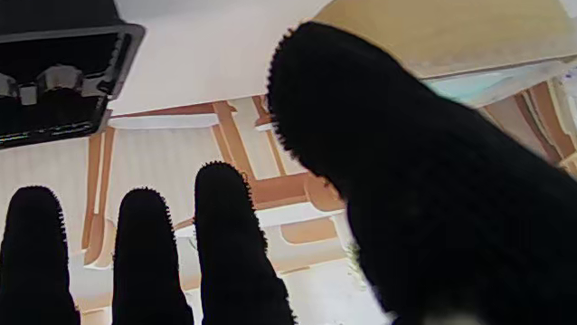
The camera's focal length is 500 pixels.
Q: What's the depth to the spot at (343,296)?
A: 535 mm
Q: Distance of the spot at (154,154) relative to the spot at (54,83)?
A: 292 mm
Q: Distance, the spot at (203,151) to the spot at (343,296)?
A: 201 mm
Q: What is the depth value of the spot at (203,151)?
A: 514 mm
